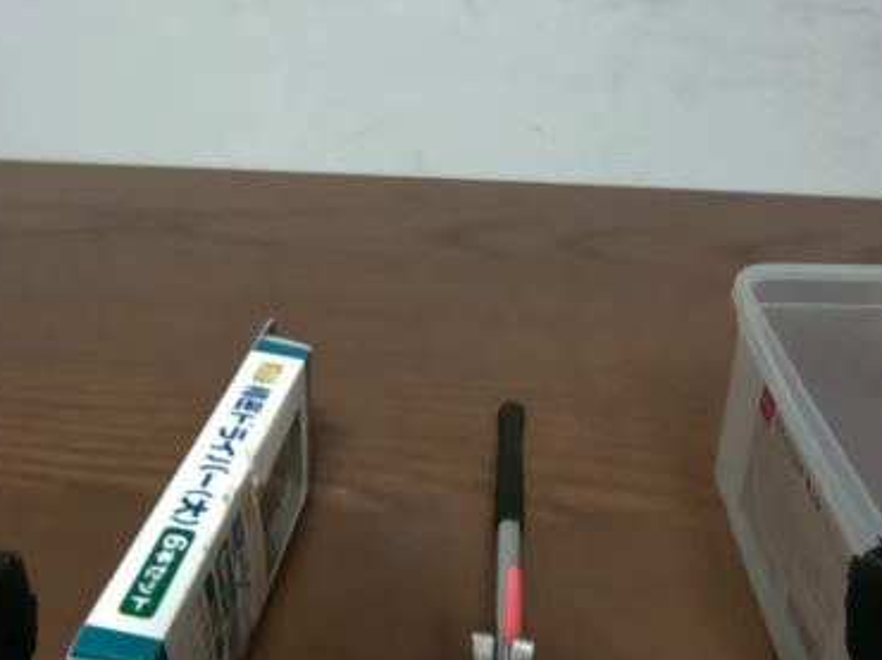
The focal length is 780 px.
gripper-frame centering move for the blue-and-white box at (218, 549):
7.0 cm to the left, 8.5 cm down.
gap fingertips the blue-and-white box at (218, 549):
14.6 cm.
